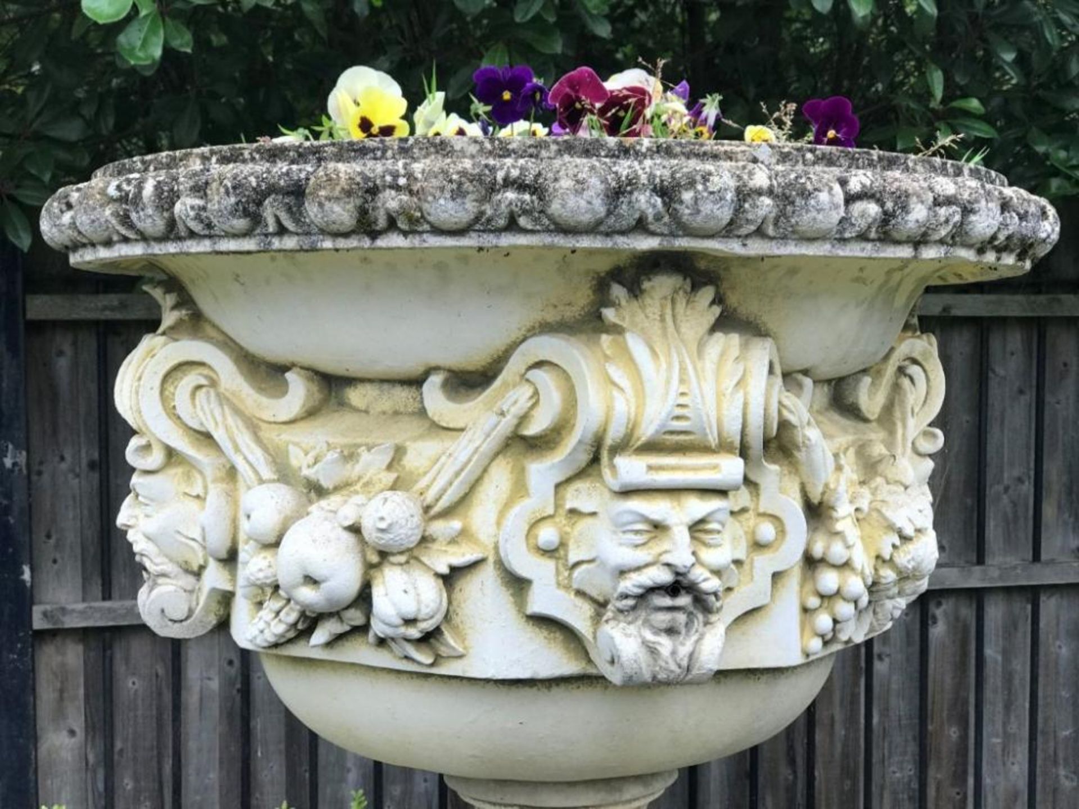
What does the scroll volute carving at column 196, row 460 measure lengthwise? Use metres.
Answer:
0.25
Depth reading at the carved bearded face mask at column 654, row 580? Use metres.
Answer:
1.20
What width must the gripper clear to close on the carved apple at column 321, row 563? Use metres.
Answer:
0.06
